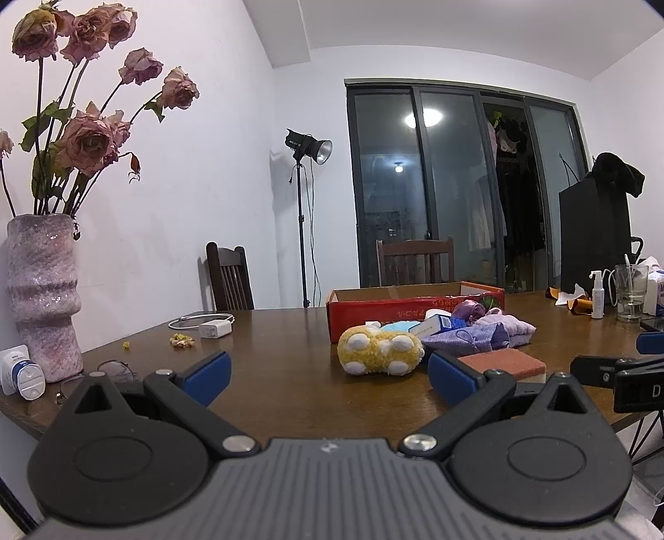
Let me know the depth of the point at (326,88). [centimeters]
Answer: 214.7 centimeters.
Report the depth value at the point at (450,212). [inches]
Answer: 90.2 inches.
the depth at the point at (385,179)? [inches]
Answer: 91.0 inches.
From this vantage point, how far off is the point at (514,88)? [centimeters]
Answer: 203.3 centimeters.
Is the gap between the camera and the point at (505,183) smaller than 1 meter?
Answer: Nope.
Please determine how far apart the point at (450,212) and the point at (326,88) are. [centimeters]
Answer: 139.9 centimeters.
